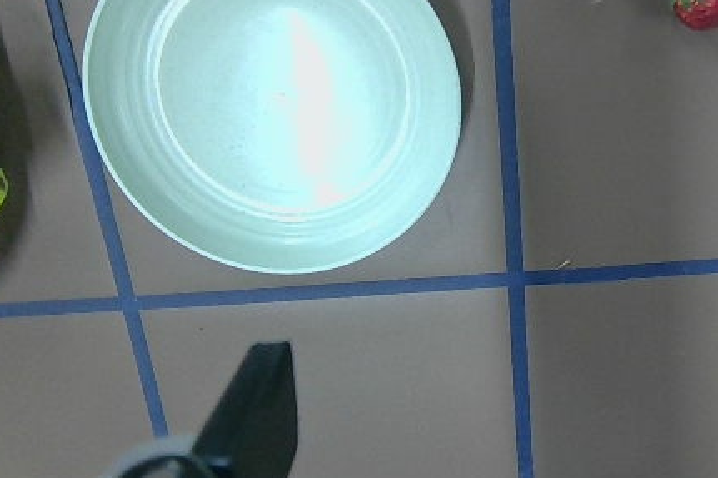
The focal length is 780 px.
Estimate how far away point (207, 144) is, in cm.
43.3
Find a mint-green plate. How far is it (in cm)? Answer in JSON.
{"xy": [275, 94], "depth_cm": 42.5}
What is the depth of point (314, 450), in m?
0.52
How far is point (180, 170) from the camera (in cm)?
43.5
